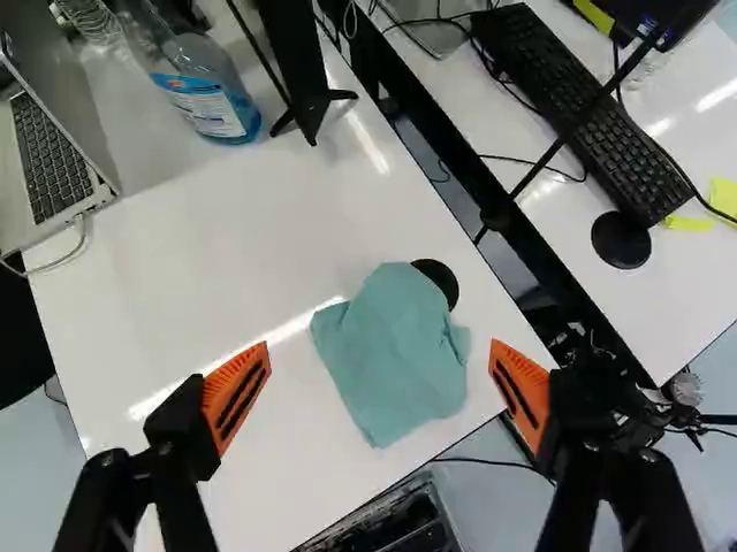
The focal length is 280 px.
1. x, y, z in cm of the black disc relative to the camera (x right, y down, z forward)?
[35.6, -6.7, 40.1]
